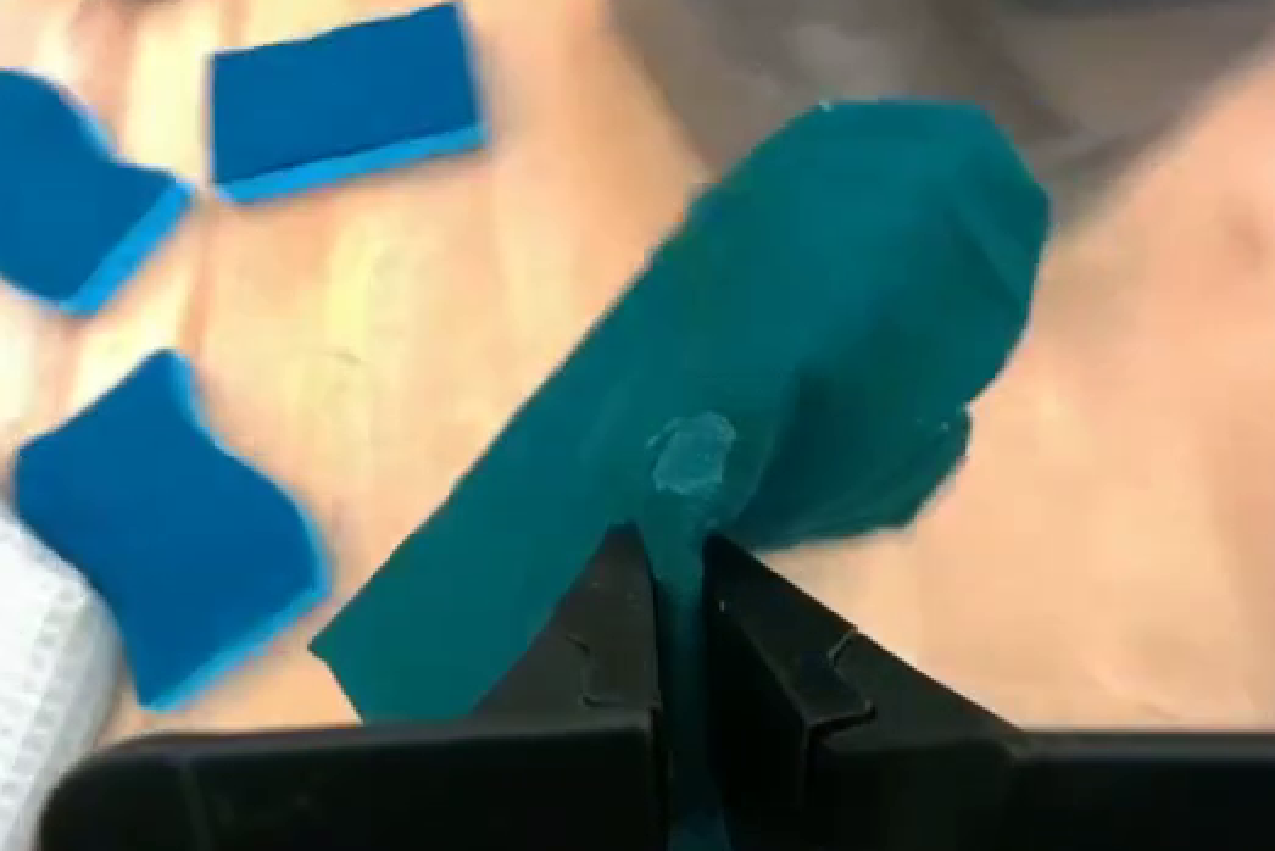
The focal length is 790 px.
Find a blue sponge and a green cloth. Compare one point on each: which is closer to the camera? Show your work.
Blue sponge: at (191, 540), depth ≈ 23.9 cm
Green cloth: at (747, 413), depth ≈ 11.1 cm
Compare the depths: 11.1 < 23.9
Closer to the camera: green cloth
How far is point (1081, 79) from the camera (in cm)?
27.6
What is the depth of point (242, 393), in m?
0.276
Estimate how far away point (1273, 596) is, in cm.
22.2
